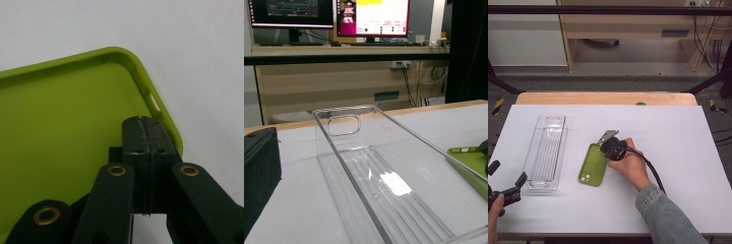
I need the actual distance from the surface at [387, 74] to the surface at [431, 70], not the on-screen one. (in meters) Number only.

0.38

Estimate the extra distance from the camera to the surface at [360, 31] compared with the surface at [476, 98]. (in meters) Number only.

0.26

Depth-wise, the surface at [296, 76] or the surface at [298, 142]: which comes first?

surface at [298, 142]

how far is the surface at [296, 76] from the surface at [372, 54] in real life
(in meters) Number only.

0.52

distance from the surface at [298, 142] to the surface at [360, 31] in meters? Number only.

1.63

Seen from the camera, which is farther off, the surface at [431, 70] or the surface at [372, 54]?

surface at [431, 70]

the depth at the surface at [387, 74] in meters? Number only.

1.64

